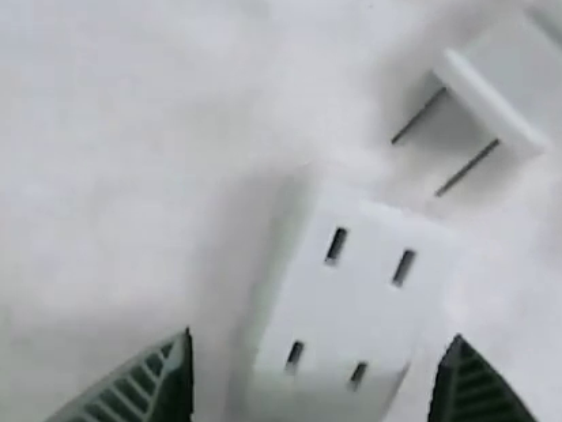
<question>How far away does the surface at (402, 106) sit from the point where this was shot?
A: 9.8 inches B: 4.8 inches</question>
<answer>B</answer>
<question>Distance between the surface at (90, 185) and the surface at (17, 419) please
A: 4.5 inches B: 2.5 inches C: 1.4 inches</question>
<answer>B</answer>
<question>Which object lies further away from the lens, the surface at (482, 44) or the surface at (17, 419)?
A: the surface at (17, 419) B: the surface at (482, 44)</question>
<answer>A</answer>
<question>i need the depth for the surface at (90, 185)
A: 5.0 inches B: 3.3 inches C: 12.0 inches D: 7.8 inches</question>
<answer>A</answer>
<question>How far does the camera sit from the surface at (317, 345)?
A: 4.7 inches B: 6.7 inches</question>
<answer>A</answer>
